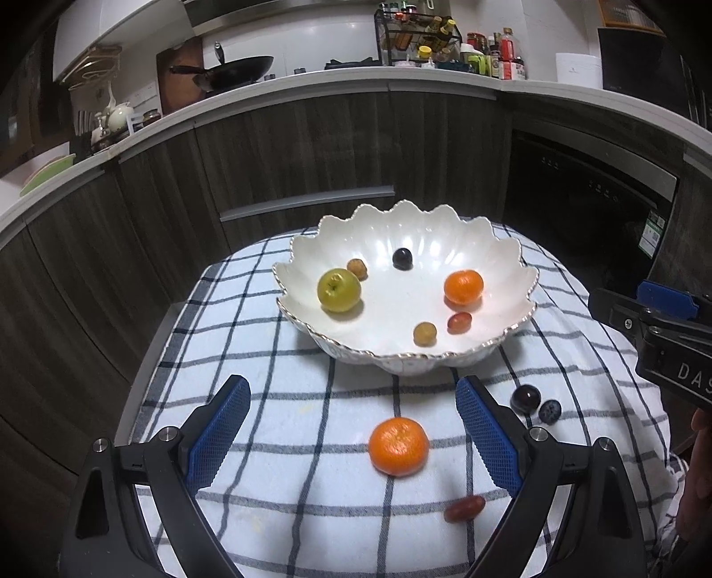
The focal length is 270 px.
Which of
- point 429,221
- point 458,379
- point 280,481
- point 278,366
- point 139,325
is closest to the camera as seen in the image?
point 280,481

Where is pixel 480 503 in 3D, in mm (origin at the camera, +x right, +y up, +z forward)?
(89, -139, 137)

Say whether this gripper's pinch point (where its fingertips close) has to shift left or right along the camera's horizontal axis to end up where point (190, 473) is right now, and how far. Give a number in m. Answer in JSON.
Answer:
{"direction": "left", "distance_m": 0.044}

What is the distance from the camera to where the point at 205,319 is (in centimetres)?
32.7

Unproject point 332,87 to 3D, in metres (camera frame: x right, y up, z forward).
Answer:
(-0.055, 0.604, 0.590)

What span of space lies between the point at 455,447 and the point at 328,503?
10.8cm

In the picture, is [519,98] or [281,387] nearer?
[281,387]

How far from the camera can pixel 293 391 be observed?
0.806ft

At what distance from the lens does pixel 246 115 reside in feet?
2.023

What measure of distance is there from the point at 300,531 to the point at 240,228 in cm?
89.9

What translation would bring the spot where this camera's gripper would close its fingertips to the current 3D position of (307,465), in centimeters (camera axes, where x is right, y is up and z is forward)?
(-3.5, -9.5, 5.8)

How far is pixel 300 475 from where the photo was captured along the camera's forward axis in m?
0.182

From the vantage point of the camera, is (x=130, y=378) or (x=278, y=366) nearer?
(x=278, y=366)

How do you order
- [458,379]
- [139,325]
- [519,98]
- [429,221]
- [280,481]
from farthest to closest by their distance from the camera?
[139,325]
[519,98]
[429,221]
[458,379]
[280,481]

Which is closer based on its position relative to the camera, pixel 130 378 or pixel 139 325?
pixel 130 378

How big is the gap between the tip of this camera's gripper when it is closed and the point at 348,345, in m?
0.140

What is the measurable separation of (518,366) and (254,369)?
27.1cm

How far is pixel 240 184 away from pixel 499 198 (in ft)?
2.897

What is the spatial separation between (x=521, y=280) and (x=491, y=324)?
0.060 m

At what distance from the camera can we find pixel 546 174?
55.6 centimetres

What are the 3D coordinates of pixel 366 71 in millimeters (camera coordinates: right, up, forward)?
(39, 630, 548)

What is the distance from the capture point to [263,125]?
64.5cm

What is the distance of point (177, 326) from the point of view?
314 millimetres

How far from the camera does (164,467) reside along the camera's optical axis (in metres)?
0.050

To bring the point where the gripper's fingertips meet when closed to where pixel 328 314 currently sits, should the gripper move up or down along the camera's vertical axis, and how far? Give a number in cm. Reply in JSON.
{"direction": "up", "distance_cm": 2.2}

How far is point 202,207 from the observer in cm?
78.7

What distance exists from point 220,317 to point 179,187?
0.697 m
